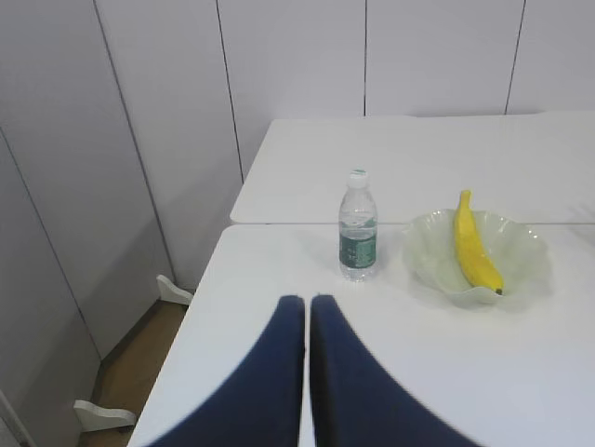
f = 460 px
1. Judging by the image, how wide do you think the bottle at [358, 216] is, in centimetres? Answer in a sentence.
A grasp on the bottle at [358, 216] requires a jaw opening of about 5.4 centimetres.
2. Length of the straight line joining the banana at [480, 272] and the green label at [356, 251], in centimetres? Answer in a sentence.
The direct distance between the banana at [480, 272] and the green label at [356, 251] works out to 17.5 centimetres.
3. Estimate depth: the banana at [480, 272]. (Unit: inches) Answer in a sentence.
Seen from the camera, the banana at [480, 272] lies at a depth of 25.6 inches.
